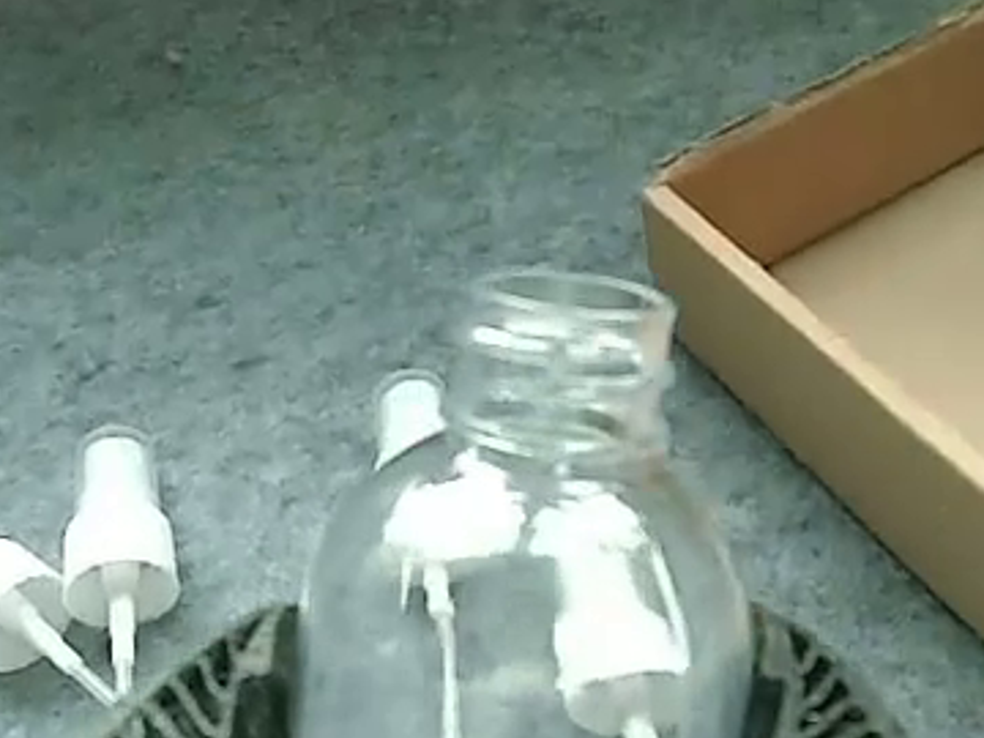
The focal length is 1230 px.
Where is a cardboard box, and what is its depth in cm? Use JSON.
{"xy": [930, 261], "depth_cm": 27.8}
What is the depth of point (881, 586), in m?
0.230
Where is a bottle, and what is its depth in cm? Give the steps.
Position in the image: (528, 635)
Opposite edges: (302, 653), (745, 694)
Size in the image = √((745 - 302)² + (694 - 653)²) = 445 px
Physical size ≈ 4.0 cm
Depth = focal length × physical size / size in the image = 1230 × 4.0 / 445 = 11.1 cm
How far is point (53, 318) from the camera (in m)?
0.327
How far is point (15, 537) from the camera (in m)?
0.279
